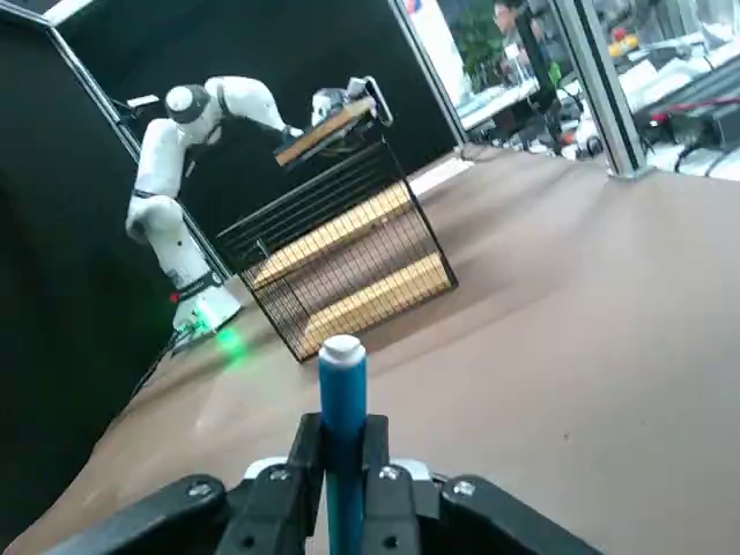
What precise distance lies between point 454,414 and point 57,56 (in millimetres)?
1848

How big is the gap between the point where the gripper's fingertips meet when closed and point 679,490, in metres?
0.25

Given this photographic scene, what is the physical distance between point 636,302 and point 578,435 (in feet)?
0.58

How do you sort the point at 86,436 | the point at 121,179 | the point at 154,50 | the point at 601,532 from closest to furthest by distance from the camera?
the point at 601,532
the point at 86,436
the point at 121,179
the point at 154,50

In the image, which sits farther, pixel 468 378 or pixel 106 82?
pixel 106 82

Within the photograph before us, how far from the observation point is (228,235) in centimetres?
72.2

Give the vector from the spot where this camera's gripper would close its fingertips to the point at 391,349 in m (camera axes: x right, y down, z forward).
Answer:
(0.037, 0.045, 0.482)

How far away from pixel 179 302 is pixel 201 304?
0.07m

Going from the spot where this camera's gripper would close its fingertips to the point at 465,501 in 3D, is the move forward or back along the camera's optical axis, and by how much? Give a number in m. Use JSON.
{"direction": "back", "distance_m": 0.058}

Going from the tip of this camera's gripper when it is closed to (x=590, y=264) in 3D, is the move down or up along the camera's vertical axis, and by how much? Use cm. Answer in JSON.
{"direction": "up", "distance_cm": 7.4}

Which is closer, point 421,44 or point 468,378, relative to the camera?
point 468,378

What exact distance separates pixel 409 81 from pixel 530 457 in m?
1.66

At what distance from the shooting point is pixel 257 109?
3.695 ft

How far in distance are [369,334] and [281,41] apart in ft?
4.60

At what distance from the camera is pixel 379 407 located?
0.53 m

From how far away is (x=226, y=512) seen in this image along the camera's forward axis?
0.10m

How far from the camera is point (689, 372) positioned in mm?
347

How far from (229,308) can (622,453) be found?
44.13 inches

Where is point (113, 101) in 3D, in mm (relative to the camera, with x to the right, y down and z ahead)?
(-965, -668, 1662)

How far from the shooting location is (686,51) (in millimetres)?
1030

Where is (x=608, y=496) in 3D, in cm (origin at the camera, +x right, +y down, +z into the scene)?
(15.9, 14.5, 29.7)

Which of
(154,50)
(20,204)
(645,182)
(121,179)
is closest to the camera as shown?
(645,182)

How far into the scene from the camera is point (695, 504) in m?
0.27

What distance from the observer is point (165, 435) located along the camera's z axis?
793 mm

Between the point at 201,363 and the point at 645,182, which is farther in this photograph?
the point at 201,363

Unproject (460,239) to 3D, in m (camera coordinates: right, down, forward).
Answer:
(0.176, -0.078, 0.885)

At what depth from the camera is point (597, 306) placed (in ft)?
1.57
